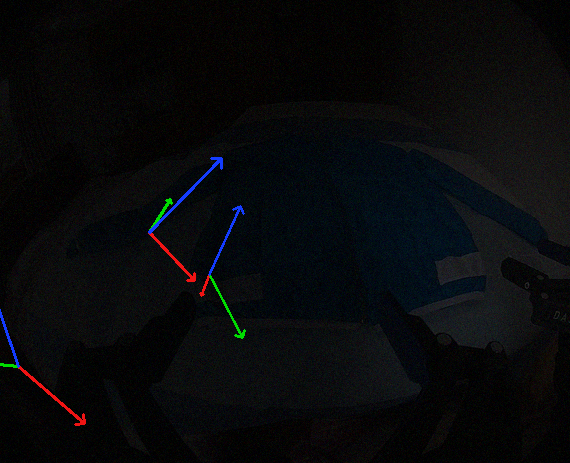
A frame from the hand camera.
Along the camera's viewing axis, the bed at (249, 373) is 20 centimetres out.
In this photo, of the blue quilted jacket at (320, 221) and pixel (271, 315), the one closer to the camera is pixel (271, 315).
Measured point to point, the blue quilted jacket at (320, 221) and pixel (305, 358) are 20 centimetres apart.
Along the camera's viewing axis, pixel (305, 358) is 21 centimetres out.
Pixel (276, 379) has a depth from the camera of 19 centimetres.
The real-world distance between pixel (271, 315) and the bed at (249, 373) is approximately 7 centimetres.
